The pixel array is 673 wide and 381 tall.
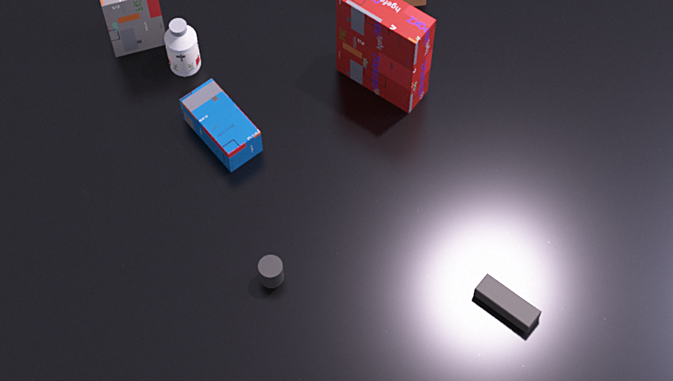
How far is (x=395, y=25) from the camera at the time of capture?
78.59 inches

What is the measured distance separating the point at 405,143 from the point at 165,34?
1.511 ft

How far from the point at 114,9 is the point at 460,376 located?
0.85m

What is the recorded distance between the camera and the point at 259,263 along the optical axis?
1.99 metres

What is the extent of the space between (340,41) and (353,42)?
3.4 centimetres

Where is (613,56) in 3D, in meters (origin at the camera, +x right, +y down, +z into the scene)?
(0.503, -0.243, 2.228)

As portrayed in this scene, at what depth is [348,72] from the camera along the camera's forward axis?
7.204 ft

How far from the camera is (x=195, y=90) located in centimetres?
212.1

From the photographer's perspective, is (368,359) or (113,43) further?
(113,43)

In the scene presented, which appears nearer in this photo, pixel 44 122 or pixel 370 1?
pixel 370 1

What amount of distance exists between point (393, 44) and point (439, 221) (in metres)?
0.31

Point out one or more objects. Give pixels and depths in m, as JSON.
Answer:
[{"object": "box", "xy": [221, 125], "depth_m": 2.088}]

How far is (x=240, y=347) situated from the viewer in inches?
77.61

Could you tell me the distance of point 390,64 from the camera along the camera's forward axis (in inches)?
81.92

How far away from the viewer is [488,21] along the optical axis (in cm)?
226.4

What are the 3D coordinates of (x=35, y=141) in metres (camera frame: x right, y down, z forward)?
(-0.527, -0.085, 2.147)

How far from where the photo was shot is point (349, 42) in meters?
2.11
